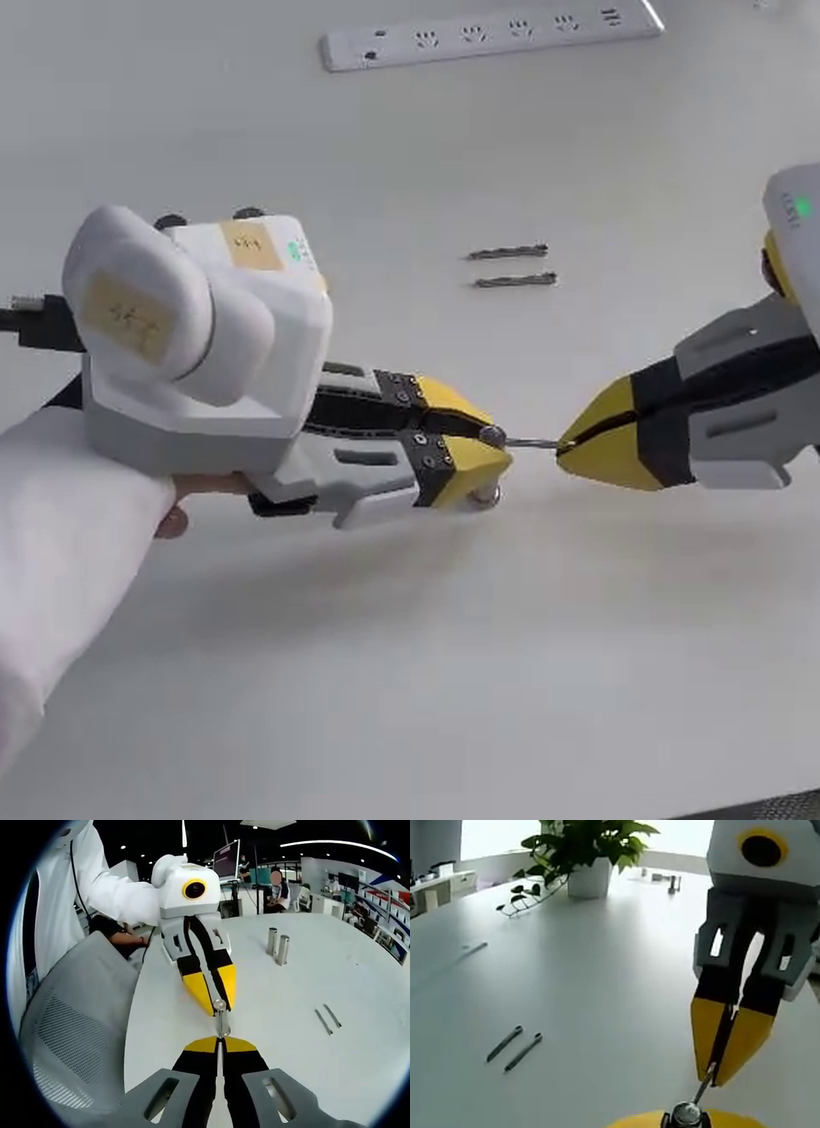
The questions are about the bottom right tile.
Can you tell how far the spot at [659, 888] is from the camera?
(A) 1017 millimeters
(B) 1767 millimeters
A
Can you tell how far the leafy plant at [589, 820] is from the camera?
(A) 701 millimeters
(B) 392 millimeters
A
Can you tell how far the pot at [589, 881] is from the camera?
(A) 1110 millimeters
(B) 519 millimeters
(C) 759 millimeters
C
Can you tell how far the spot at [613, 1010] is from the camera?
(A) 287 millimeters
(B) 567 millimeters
A
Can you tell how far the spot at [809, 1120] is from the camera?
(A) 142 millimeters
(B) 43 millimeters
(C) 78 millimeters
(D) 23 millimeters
A
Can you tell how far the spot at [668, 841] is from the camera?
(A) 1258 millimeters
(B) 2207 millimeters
B
